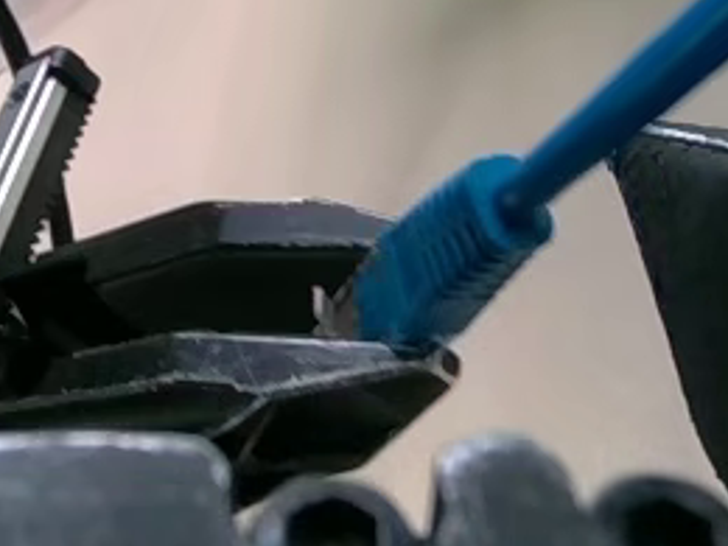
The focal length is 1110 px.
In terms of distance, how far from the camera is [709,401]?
0.095 metres

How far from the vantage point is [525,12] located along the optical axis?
263mm

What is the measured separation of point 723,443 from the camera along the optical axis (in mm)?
93

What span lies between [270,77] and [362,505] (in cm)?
32.3

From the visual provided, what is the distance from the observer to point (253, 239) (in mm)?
146

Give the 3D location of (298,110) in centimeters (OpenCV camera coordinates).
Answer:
(-2.1, -5.1, 34.5)

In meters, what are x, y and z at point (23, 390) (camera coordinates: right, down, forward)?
(-0.048, 0.017, 0.154)

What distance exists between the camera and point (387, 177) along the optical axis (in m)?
0.295

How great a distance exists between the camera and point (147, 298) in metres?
0.155

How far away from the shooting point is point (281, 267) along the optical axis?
0.483 ft

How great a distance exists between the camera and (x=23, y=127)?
17.0cm

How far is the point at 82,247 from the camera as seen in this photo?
0.530 ft

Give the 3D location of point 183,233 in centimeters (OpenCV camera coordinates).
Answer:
(-2.5, -0.5, 15.3)
